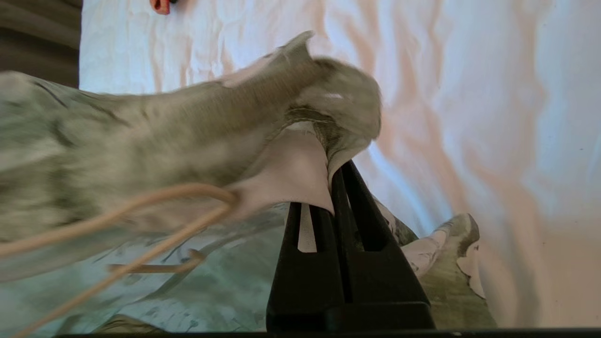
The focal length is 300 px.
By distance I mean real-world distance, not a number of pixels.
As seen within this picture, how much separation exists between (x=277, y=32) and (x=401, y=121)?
0.20 metres

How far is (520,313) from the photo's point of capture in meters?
0.21

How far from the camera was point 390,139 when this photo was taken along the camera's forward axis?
0.28 metres

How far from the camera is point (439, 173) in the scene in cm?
25.1

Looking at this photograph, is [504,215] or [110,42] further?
[110,42]

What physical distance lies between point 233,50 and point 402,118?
0.27 m

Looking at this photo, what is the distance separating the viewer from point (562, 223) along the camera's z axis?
202 millimetres

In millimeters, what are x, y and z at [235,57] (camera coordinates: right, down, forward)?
(-93, -159, 423)

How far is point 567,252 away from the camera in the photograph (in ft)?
0.66

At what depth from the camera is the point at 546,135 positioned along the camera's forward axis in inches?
8.26

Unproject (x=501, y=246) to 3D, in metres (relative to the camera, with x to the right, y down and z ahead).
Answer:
(0.146, 0.055, 0.222)

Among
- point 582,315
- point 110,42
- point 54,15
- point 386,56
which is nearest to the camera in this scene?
point 582,315

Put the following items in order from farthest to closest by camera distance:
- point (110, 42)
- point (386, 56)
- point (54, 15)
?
point (54, 15) > point (110, 42) > point (386, 56)

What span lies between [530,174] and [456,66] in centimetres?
10.1

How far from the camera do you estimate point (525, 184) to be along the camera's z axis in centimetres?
21.6

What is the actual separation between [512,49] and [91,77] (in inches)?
31.52

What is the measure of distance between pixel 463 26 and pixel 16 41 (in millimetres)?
1438

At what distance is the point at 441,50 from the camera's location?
0.839 ft

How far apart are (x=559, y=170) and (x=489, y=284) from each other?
0.309 feet

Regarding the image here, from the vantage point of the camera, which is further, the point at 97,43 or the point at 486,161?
the point at 97,43

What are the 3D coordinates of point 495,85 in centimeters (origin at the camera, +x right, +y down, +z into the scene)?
(14.7, -6.5, 23.0)

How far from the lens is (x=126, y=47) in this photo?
607mm
